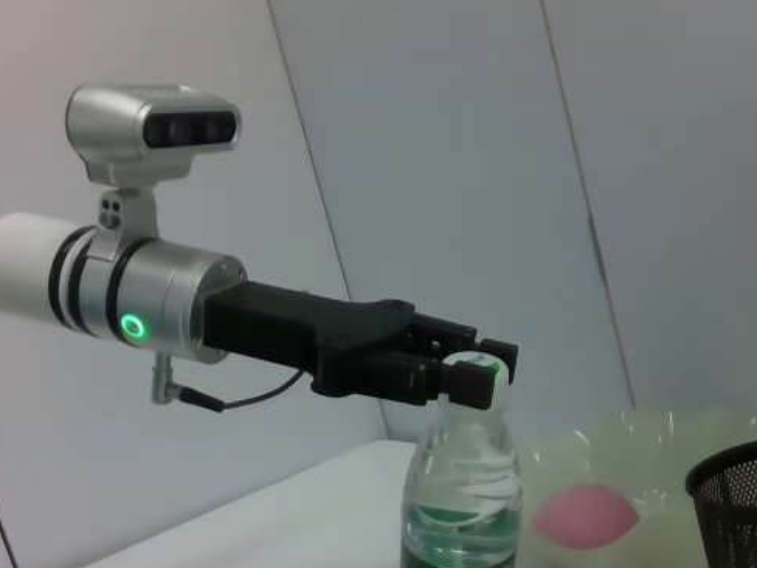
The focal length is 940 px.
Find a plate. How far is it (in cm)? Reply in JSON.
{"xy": [683, 446], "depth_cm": 65.0}
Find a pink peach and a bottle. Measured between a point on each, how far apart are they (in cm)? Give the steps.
Pink peach: pixel (588, 519), depth: about 53.2 cm
Bottle: pixel (458, 565), depth: about 45.9 cm
Gap in the image plane: about 7.9 cm
Depth gap = 53.2 - 45.9 = 7.3 cm
Straight-line distance = sqrt(gap in the image plane^2 + depth gap^2) = sqrt(7.9^2 + 7.3^2) = 10.8 cm
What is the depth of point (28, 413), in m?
0.853
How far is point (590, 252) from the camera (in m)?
0.695
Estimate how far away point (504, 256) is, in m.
0.780
